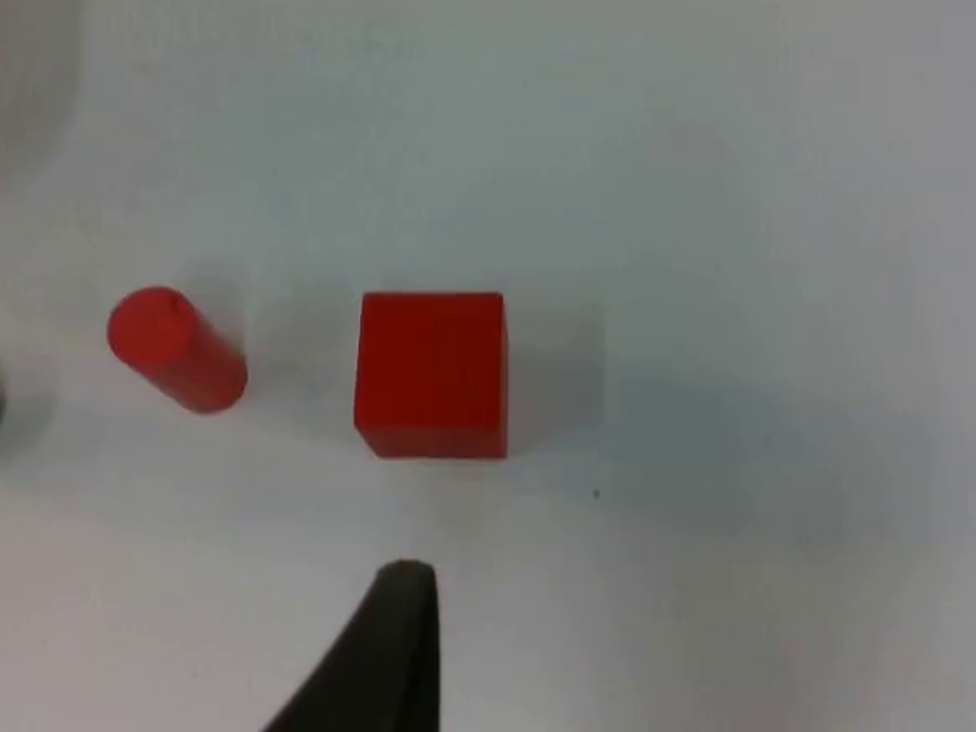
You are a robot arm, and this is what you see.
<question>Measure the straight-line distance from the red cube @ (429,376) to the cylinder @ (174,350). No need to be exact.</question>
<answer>82 mm</answer>
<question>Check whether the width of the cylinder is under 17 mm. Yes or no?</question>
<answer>no</answer>
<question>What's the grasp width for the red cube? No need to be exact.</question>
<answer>49 mm</answer>
